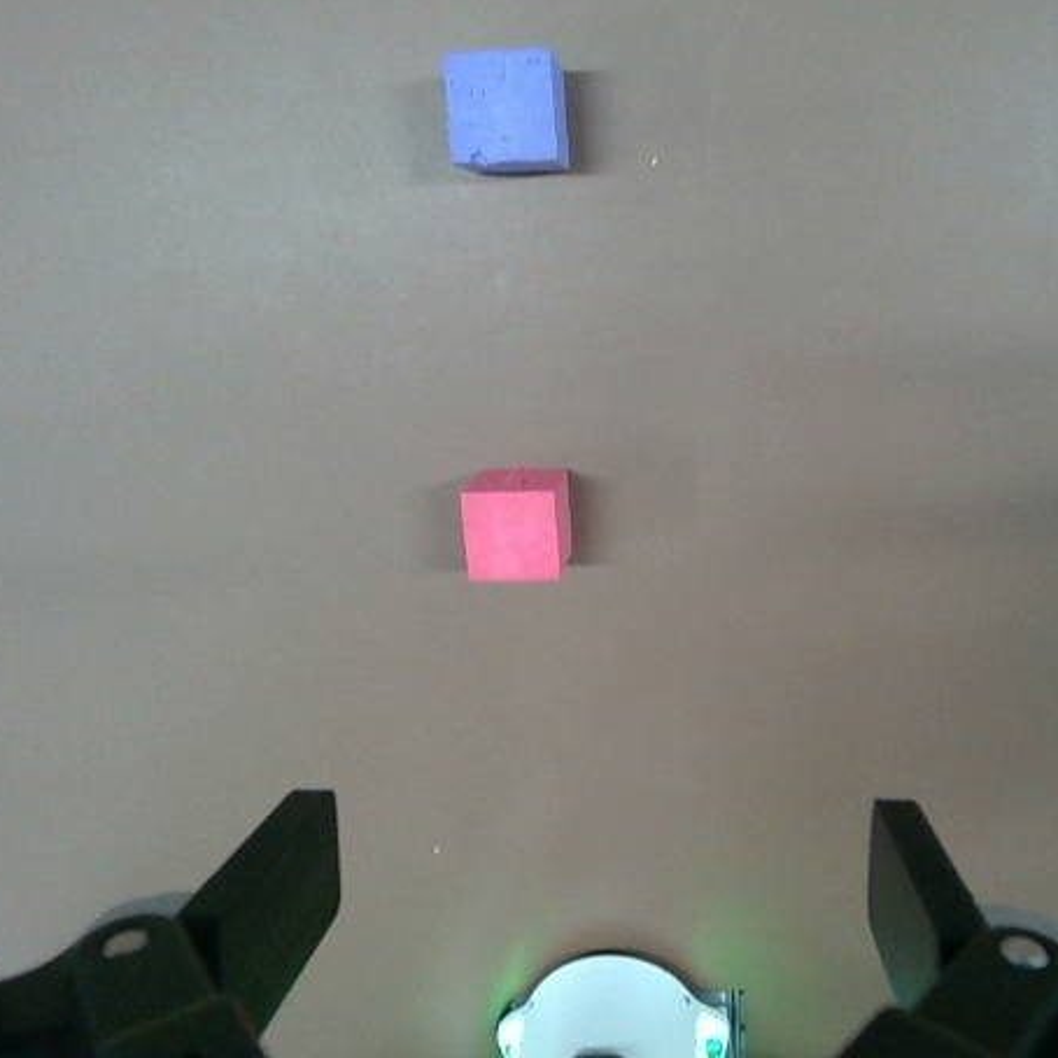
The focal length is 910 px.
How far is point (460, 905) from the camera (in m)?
0.718
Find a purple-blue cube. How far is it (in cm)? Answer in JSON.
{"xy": [506, 110], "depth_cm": 50.5}
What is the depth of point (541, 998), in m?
0.715
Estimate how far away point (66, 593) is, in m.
0.653
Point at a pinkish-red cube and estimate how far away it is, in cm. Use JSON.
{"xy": [518, 523], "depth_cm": 57.0}
